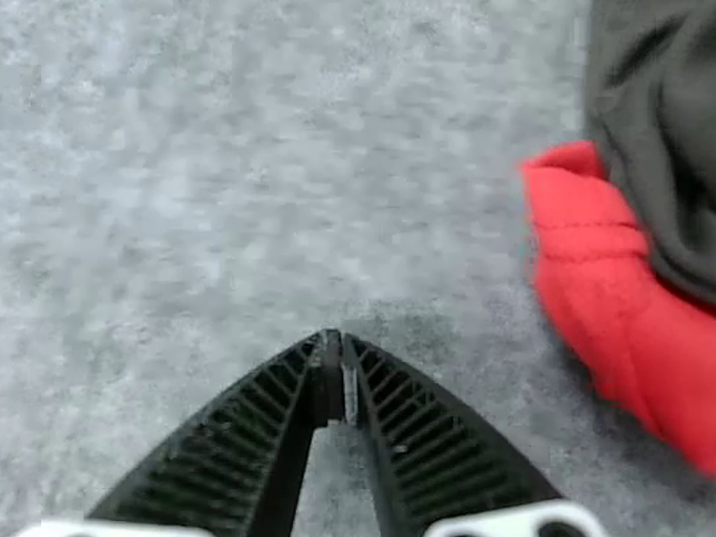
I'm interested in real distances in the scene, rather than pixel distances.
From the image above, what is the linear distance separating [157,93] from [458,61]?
7.2 cm

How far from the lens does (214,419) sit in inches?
3.98

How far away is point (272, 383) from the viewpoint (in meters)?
0.111

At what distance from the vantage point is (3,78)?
13.9cm

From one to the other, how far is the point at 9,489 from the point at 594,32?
0.547 feet

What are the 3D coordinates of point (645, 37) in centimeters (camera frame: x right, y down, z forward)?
(6.2, -5.0, 12.9)

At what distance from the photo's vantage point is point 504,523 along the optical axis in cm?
7.5

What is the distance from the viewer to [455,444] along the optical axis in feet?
0.313

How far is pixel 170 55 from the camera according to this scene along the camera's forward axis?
0.142 meters

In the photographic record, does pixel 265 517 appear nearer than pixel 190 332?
Yes

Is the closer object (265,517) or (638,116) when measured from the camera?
(265,517)

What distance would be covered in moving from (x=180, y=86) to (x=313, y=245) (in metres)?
0.049

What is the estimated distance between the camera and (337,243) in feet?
0.456

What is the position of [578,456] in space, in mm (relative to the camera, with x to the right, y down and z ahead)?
(50, 42, 138)

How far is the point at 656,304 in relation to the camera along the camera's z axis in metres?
0.110

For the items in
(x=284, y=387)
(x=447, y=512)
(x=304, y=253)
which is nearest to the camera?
(x=447, y=512)

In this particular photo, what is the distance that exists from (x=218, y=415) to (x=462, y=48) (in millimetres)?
100

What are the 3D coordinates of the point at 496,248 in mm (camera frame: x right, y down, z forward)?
(32, -5, 138)

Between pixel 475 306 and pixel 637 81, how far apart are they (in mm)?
60

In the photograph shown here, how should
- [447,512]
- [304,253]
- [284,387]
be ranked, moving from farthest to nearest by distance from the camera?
1. [304,253]
2. [284,387]
3. [447,512]

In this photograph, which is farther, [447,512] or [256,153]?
[256,153]

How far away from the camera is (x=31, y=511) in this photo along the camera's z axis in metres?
0.134

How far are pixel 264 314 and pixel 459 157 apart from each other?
0.058 metres
